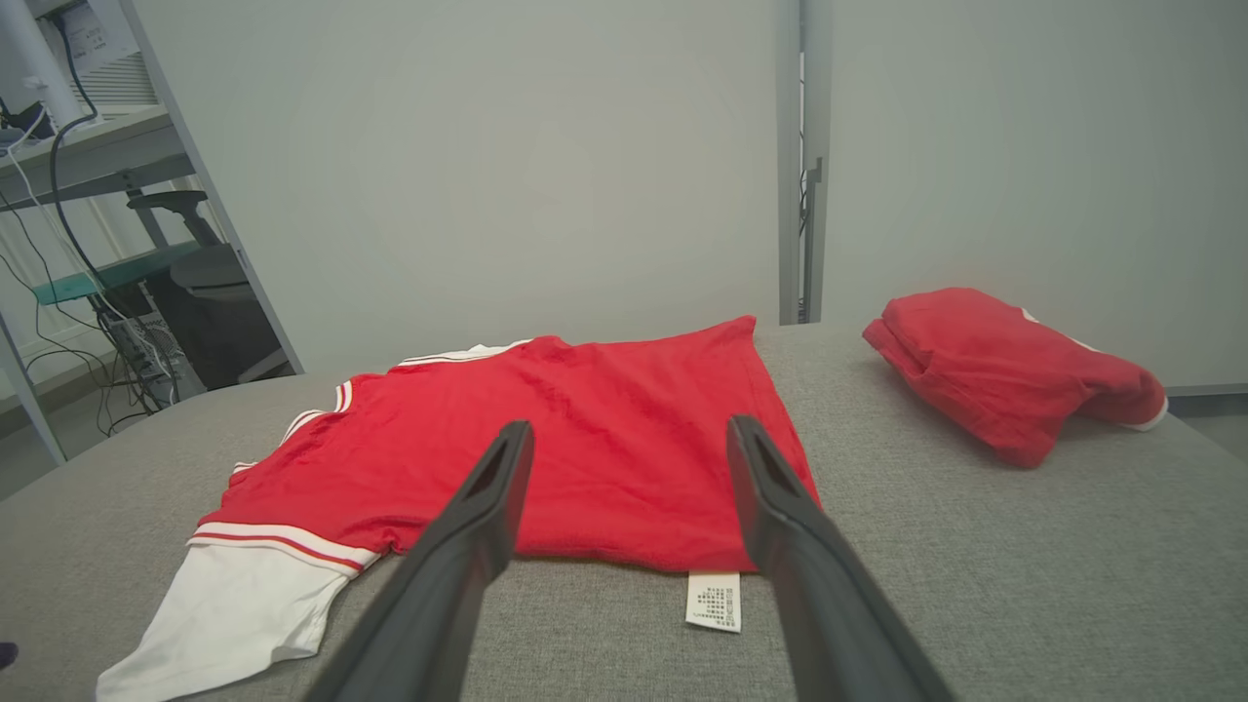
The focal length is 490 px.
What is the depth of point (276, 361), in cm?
158.9
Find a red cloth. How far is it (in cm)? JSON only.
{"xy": [998, 371], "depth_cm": 27.7}
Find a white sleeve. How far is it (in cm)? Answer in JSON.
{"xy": [245, 607], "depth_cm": 26.4}
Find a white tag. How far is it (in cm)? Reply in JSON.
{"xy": [713, 605], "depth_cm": 22.7}
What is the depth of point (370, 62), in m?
0.716
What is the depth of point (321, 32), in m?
0.703
